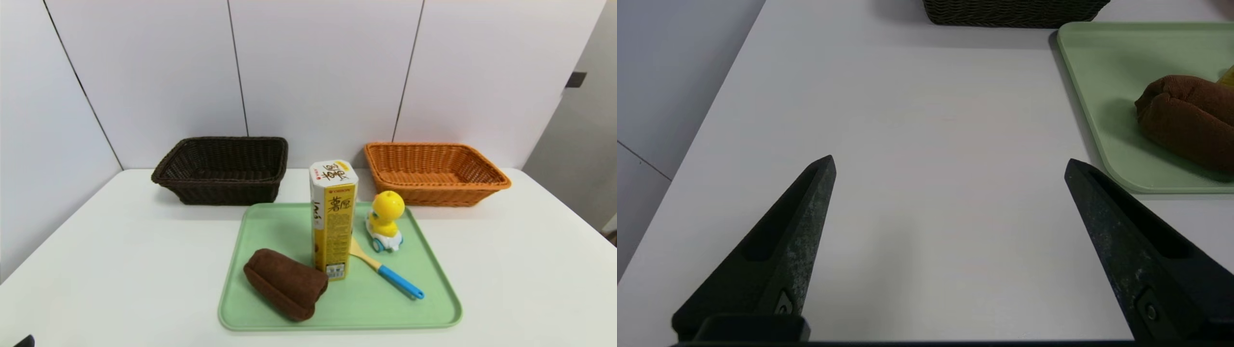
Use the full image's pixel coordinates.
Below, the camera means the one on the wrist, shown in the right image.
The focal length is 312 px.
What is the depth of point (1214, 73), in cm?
38.4
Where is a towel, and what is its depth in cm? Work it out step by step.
Position in the image: (1190, 118)
Opposite edges: (1180, 156), (1199, 78)
Span in the image = sqrt((1199 - 1180)**2 + (156 - 78)**2) = 80 px
Physical span ~ 7.3 cm
Depth = focal length * physical span / span in the image = 312 * 7.3 / 80 = 28.5 cm
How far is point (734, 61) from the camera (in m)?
0.40
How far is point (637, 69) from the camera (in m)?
0.30
